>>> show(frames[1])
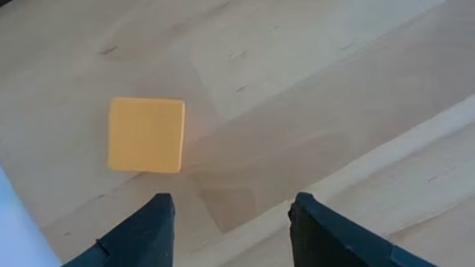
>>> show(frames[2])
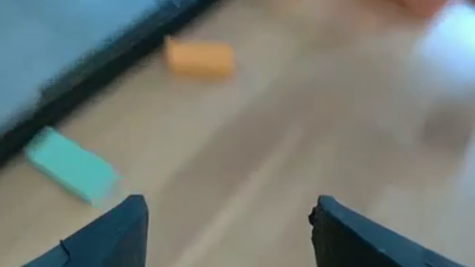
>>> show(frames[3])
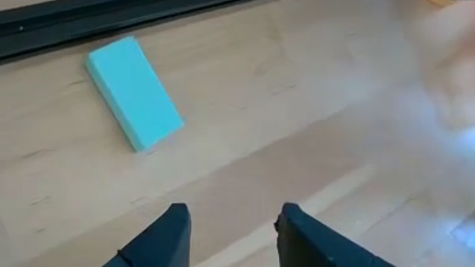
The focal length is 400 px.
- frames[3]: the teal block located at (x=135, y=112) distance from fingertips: 129 mm.
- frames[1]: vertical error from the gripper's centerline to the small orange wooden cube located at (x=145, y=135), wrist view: 6 mm up.
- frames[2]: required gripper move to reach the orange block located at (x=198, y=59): 6 mm left; 7 mm up; 289 mm forward.
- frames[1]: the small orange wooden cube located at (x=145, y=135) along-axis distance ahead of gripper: 56 mm.
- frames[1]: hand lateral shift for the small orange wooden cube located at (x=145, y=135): 30 mm left.
